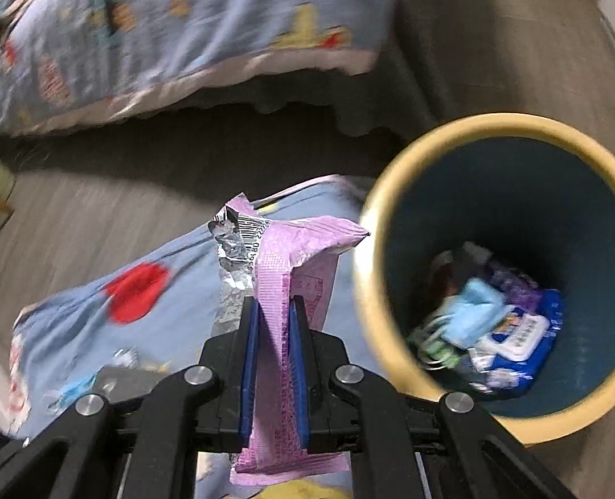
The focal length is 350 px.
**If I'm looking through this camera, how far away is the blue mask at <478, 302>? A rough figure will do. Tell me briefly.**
The distance from the camera to the blue mask at <478, 302> is 14 inches.

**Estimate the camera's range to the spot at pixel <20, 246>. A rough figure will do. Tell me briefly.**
The distance from the camera to the spot at pixel <20, 246> is 36 inches.

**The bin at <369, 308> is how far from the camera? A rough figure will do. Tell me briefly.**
The bin at <369, 308> lies at roughly 9 inches from the camera.

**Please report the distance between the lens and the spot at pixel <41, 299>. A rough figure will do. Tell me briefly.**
The spot at pixel <41, 299> is at a depth of 30 inches.

